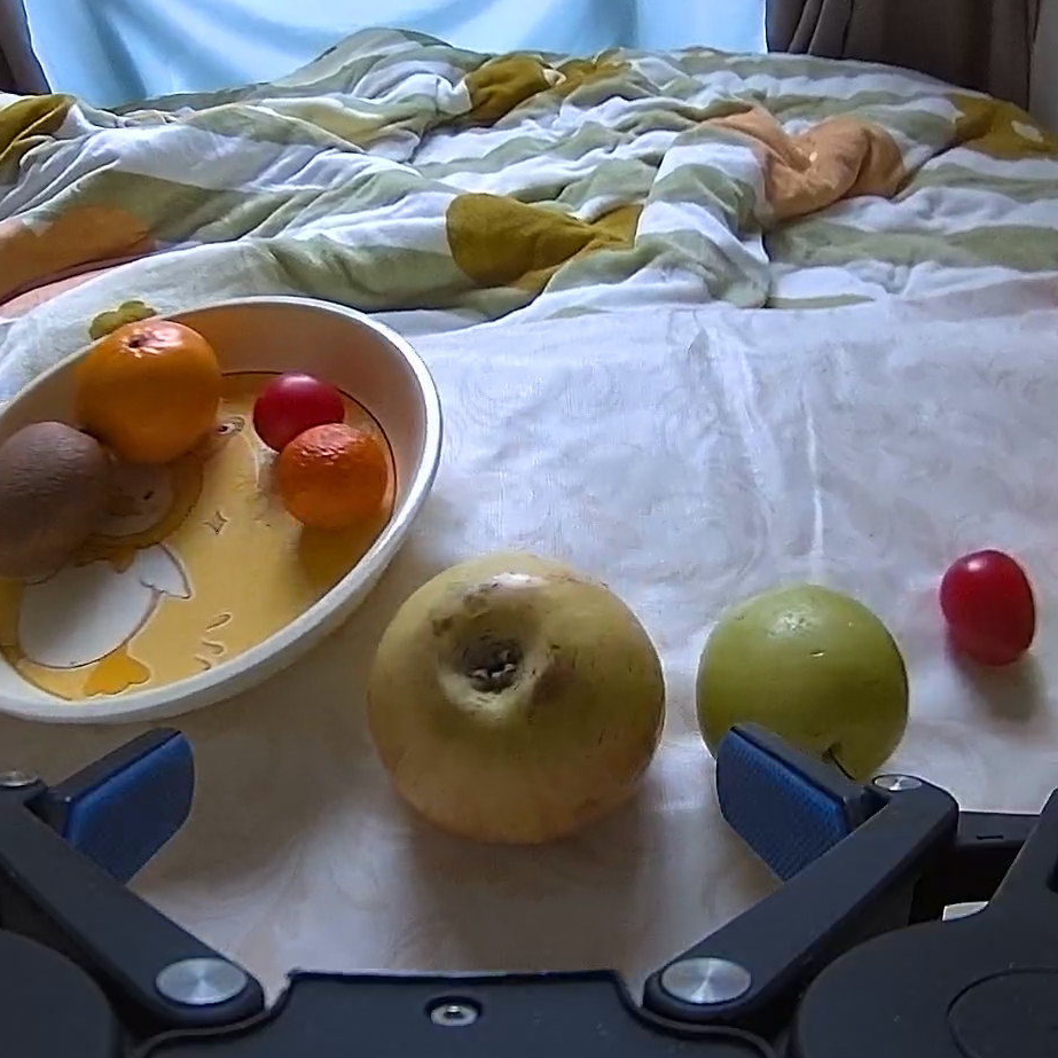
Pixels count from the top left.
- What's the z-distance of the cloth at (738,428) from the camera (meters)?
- I'd say 0.291 meters.
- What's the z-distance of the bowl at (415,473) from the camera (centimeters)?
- 25.8 centimeters.
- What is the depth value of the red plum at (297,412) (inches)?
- 11.4 inches, roughly.
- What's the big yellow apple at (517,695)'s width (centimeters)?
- Probably around 6.6 centimeters.
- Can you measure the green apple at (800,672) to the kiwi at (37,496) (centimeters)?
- It's about 23.6 centimeters.
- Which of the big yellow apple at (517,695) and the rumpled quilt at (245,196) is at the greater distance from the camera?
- My answer is the rumpled quilt.
